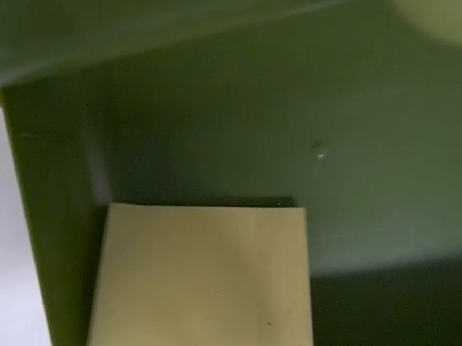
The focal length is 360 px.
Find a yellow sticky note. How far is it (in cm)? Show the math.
Pixel: (206, 257)
Endpoints: (90, 326), (312, 332)
Size in pixels = sqrt((312 - 90)^2 + (332 - 326)^2) = 222 px
Physical size: about 7.7 cm
Distance from the camera = focal length * physical size / size in pixels = 360 * 7.7 / 222 = 12.5 cm
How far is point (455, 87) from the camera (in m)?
0.13
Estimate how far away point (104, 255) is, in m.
0.14
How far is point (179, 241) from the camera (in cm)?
13.4
